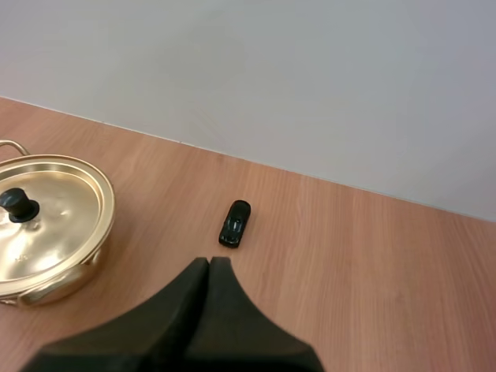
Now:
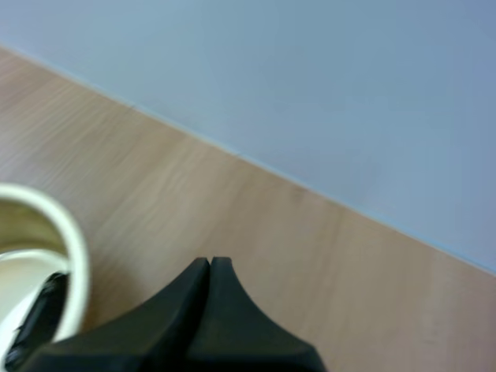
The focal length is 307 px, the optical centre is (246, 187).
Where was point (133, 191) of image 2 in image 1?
[116, 169]
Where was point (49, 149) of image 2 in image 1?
[49, 153]
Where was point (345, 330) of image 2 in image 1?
[255, 217]
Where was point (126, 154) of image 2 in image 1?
[105, 149]
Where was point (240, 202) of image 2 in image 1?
[185, 167]
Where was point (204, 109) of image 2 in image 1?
[155, 114]
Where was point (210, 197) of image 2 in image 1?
[167, 166]
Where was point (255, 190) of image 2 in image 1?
[194, 159]
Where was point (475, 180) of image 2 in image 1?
[299, 126]
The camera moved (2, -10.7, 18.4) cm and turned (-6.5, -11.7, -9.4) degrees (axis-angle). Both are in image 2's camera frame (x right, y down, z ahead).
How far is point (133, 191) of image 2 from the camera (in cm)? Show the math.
Same point in image 1: (116, 169)
Lens distortion: small
Corrected for the turn = (116, 169) rotated by (6.5, 11.7, 9.4) degrees = (190, 121)
Shift in y = 121 - 191 = -70 px
Pixels from centre = 121 - 187 = -66 px
Depth = (focal length * move down - pixels from centre * move ahead) / shift = (307 * (-10.7) - (-66) * 18.4) / (-70) = (-3284.9 - (-1214.4)) / (-70) = -2070.5 / (-70) = 29.6 cm
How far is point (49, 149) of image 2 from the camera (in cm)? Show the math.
Same point in image 1: (49, 153)
Lens distortion: small
Corrected for the turn = (49, 153) rotated by (6.5, 11.7, 9.4) degrees = (135, 98)
Shift in x = 135 - 49 = 86 px
Pixels from centre = 135 - 246 = -111 px
Depth = (focal length * move right - pixels from centre * move ahead) / shift = (307 * 2 - (-111) * 18.4) / 86 = (614 - (-2042.4)) / 86 = 2656.4 / 86 = 30.9 cm
